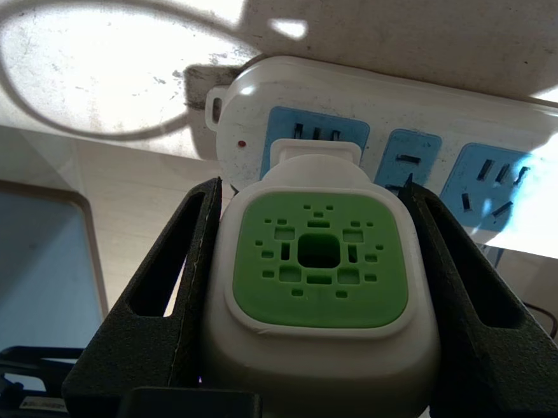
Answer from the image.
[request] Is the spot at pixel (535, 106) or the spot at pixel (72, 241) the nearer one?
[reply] The spot at pixel (535, 106).
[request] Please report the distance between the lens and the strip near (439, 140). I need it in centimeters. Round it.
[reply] 15 cm.
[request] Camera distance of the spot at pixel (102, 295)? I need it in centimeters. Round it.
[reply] 142 cm.
